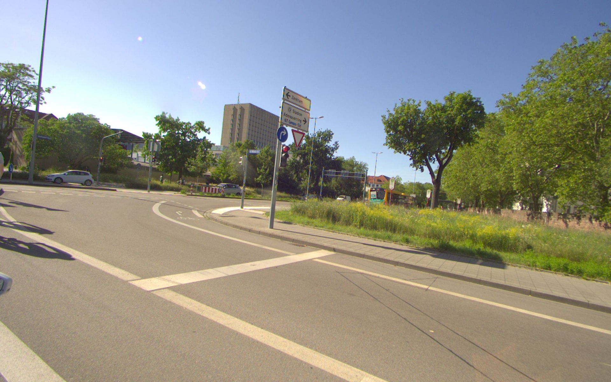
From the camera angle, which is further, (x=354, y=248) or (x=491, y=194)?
(x=491, y=194)

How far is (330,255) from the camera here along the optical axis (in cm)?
890

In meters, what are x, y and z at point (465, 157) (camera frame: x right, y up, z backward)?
(23.96, 6.12, -47.54)

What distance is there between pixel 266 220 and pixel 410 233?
645cm

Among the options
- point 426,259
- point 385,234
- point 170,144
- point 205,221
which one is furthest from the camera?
point 170,144

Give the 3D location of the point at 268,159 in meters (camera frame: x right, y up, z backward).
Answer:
(-9.77, 9.78, -79.62)

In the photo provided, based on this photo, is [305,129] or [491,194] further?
[491,194]

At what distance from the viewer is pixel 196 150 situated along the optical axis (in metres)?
52.7

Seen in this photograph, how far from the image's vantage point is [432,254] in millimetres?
10301

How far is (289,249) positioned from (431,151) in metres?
19.2

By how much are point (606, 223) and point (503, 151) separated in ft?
34.9

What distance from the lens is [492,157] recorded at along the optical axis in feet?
127

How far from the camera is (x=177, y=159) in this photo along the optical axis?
49.5 meters

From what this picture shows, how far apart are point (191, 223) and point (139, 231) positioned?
3.20 meters

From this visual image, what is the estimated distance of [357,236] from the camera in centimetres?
1240

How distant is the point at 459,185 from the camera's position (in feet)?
176

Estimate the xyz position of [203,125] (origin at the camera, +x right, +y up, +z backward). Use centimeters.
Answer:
(-1870, 1294, -5692)

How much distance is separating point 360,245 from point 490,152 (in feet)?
115

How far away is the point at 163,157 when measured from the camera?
4999cm

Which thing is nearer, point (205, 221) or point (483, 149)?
point (205, 221)

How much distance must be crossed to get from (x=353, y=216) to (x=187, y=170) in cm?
4301

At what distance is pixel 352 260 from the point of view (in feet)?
28.3

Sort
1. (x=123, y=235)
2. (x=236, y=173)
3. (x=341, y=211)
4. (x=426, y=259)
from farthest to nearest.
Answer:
(x=236, y=173) → (x=341, y=211) → (x=426, y=259) → (x=123, y=235)
